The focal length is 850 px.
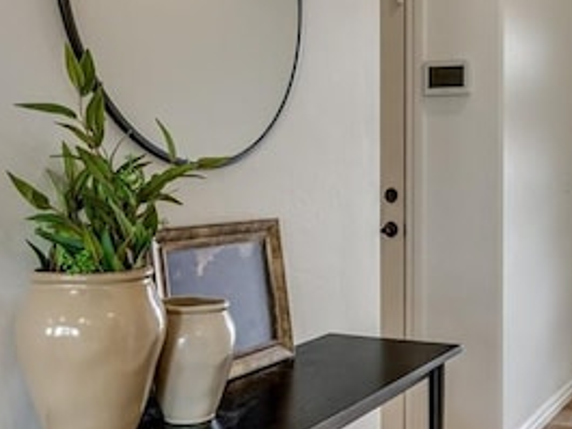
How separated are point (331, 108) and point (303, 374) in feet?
2.22

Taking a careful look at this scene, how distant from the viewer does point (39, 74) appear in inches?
52.5

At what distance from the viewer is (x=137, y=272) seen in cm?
123

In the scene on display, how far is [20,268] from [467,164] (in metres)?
2.24

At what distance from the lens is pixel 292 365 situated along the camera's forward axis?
1.77 metres

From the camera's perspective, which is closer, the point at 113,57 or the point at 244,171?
the point at 113,57

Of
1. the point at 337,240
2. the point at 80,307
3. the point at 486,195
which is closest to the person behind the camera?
the point at 80,307

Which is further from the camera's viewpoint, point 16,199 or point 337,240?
point 337,240

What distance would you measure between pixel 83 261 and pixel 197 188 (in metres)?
0.45

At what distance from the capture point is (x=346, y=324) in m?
2.13

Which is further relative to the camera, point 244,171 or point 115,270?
point 244,171

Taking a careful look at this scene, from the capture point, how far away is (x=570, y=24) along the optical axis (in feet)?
13.1

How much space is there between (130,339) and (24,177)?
29 centimetres

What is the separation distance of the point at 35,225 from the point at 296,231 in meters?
0.73

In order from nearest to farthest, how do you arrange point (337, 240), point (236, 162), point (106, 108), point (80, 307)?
point (80, 307)
point (106, 108)
point (236, 162)
point (337, 240)

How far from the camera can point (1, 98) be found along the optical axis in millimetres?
1272

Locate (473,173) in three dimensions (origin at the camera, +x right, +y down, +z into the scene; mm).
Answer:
(731, -159, 3230)

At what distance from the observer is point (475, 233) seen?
323 cm

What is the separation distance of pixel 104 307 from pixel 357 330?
3.52ft

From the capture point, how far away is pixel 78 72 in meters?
1.30

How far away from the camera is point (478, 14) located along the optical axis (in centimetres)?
319

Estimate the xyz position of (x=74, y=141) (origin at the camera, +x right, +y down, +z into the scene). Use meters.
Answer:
(-0.32, -0.12, 1.39)

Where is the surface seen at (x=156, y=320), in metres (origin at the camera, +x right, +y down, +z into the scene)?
(-0.18, 0.15, 1.27)
